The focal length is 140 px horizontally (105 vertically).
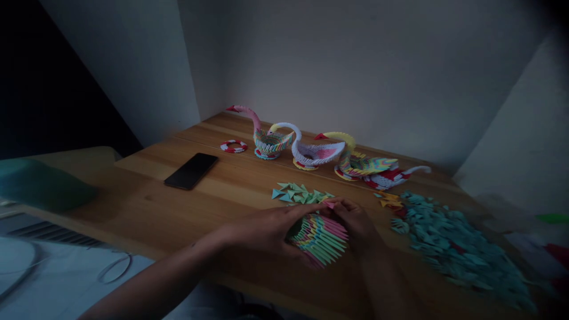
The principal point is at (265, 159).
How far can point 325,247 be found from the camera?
7.80 inches

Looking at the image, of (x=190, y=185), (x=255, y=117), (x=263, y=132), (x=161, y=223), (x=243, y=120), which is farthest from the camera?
(x=243, y=120)

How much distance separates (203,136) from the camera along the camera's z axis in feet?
1.919

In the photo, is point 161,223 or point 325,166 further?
point 325,166

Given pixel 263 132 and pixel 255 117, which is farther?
pixel 263 132

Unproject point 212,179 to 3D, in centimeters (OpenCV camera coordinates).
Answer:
(-15.4, 7.8, 40.2)

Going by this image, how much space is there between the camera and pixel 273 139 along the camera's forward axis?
0.539 metres

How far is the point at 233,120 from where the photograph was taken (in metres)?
0.727

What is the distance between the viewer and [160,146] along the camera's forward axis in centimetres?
49.4

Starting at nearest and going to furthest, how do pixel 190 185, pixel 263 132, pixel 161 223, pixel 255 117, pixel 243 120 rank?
1. pixel 161 223
2. pixel 190 185
3. pixel 255 117
4. pixel 263 132
5. pixel 243 120

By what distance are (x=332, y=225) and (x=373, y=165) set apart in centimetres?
37.3

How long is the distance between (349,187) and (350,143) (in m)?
0.203

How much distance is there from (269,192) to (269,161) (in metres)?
0.168

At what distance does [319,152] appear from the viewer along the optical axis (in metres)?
0.518

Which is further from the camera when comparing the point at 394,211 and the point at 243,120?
the point at 243,120

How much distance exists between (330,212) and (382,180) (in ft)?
1.165

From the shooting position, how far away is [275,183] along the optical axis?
0.435 metres

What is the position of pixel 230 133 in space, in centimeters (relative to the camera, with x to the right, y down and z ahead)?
(-15.9, -15.7, 63.7)

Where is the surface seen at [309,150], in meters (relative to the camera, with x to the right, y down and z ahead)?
(0.163, -0.046, 0.520)

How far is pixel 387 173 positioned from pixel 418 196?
15.4 cm

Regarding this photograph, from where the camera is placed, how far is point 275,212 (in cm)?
23.1

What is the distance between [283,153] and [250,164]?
16.4 cm

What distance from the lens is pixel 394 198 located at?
44.8 cm
